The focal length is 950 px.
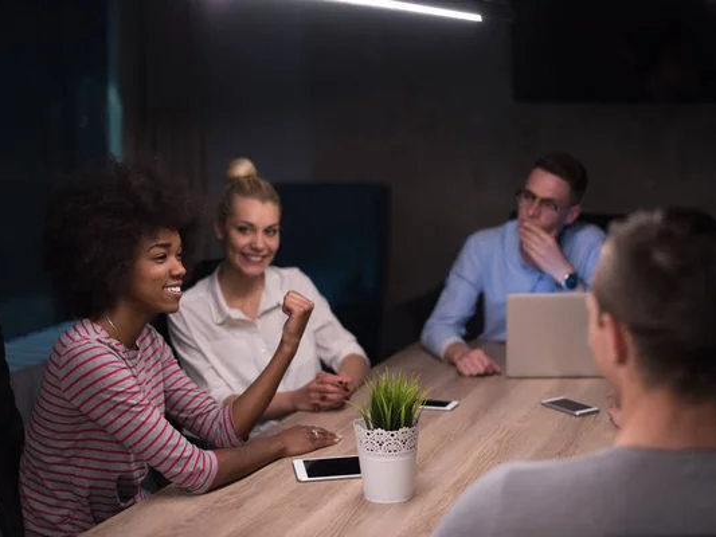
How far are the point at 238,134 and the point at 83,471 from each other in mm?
2565

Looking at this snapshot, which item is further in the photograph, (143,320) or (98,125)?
(98,125)

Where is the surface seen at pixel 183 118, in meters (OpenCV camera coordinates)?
(-0.77, -0.66, 4.21)

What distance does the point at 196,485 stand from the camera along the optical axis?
176 centimetres

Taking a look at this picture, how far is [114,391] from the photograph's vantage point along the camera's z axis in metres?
1.85

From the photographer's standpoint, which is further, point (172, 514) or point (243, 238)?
point (243, 238)

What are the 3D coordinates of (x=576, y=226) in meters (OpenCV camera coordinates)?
(0.78, -0.15, 3.36)

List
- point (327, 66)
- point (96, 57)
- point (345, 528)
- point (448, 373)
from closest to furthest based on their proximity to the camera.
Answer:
point (345, 528) < point (448, 373) < point (96, 57) < point (327, 66)

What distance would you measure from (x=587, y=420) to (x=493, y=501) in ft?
4.16

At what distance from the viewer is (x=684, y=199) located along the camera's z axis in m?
3.87

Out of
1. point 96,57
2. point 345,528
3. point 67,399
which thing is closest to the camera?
point 345,528

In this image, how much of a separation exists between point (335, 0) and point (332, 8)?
2.15 meters

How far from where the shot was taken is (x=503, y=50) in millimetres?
4033

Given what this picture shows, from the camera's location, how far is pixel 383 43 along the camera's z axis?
4.17 m

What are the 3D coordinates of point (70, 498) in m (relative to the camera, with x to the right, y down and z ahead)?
(-0.60, 0.48, 1.99)

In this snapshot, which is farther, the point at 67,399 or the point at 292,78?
the point at 292,78

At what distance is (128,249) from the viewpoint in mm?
2034

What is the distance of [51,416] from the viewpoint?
1.95 m

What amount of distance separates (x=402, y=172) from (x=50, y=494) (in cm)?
257

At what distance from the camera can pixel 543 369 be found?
263cm

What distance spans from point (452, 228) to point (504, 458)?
7.62ft

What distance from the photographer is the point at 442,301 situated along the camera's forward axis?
329 cm

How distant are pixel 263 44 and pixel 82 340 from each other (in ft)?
8.60
